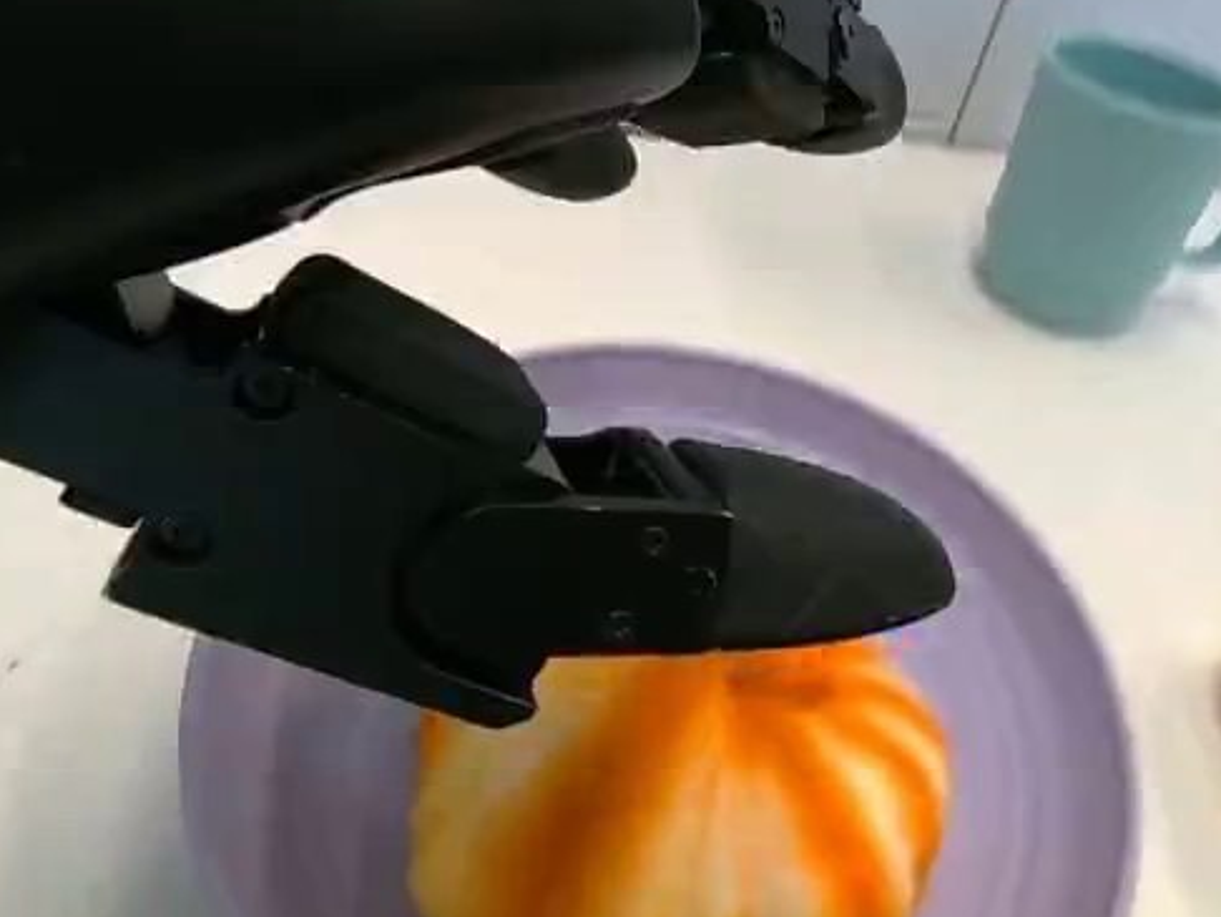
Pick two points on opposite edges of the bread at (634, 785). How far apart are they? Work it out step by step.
True size ~ 9.8 cm
Edge pixels: (418, 785), (945, 785)
Size in the image = 945 - 418 = 527 px
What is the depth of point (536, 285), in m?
0.348
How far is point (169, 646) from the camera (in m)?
0.218
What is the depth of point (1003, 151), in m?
0.512
